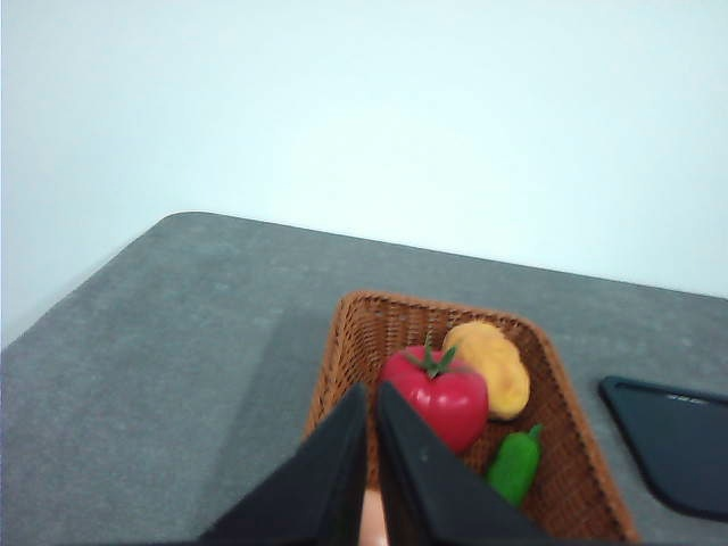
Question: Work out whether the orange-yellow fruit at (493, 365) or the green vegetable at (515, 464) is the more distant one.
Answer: I think the orange-yellow fruit.

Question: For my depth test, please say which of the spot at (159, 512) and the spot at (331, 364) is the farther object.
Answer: Probably the spot at (331, 364).

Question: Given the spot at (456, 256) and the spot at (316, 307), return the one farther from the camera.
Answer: Farther: the spot at (456, 256)

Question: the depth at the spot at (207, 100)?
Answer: 69.8 centimetres from the camera.

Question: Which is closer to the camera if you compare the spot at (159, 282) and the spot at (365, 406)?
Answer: That's the spot at (365, 406).

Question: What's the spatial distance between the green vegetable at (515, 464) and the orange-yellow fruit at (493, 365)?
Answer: Best guess: 8.5 centimetres.

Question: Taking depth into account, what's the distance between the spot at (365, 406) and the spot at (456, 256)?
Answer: My estimate is 70.3 centimetres.

